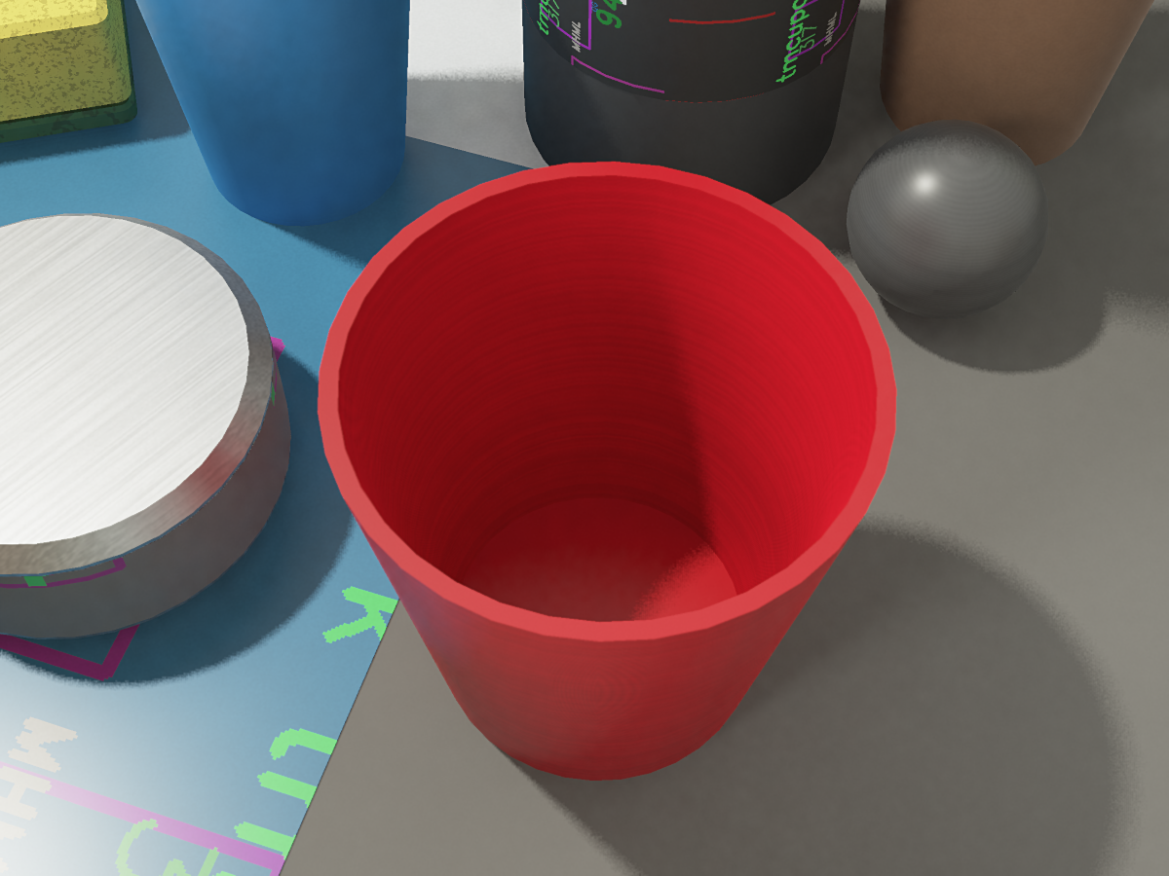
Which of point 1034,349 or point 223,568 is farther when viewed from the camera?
point 1034,349

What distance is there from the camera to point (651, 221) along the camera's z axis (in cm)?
29.4

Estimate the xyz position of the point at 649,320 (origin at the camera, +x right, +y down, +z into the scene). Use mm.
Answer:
(12, -21, 312)

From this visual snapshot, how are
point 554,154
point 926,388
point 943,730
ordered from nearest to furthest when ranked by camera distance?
point 943,730, point 926,388, point 554,154

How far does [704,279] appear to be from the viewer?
29.9 cm

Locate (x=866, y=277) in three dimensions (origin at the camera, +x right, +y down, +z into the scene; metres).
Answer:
(0.061, -0.035, 0.370)

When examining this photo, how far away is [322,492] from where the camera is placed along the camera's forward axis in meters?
0.35

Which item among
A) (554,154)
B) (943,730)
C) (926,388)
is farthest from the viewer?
(554,154)

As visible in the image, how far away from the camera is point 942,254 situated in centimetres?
35.1

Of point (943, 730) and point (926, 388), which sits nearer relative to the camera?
point (943, 730)

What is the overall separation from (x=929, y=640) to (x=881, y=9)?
178 mm

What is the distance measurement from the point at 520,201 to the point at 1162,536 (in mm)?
157

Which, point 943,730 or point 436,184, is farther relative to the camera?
point 436,184

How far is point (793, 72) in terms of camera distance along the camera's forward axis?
0.36 m

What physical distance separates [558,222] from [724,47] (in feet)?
0.25

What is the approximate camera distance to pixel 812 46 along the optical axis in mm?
360

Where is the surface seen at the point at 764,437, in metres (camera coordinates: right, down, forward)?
(0.033, 0.000, 0.312)

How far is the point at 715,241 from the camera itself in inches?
11.50

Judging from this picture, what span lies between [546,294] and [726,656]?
7.9cm

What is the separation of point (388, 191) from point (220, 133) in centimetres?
4.6

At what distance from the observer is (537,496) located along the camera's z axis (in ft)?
1.14

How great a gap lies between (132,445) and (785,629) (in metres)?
0.13

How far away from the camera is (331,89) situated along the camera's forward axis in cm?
35.4
